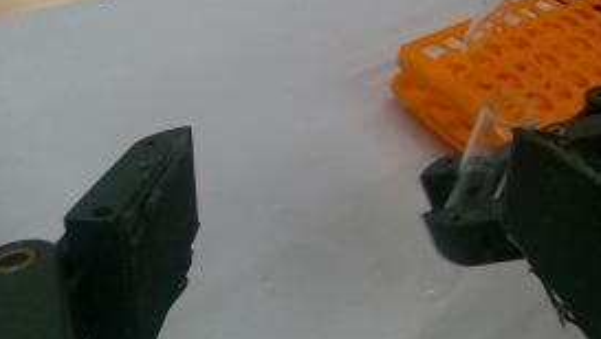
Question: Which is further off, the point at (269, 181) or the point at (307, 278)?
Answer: the point at (269, 181)

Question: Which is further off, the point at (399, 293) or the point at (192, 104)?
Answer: the point at (192, 104)

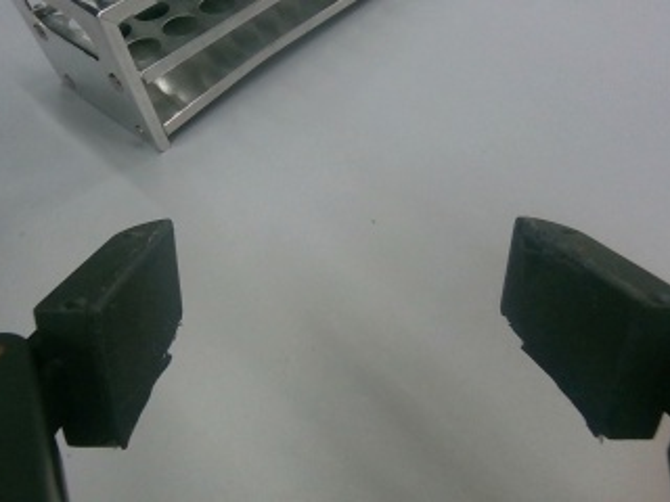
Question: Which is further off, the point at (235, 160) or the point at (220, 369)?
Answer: the point at (235, 160)

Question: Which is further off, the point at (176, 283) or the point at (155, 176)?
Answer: the point at (155, 176)

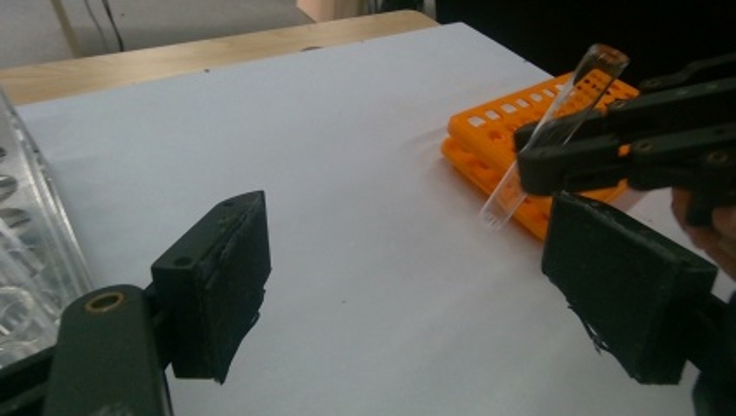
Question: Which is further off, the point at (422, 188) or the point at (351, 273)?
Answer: the point at (422, 188)

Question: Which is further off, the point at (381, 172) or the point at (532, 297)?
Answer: the point at (381, 172)

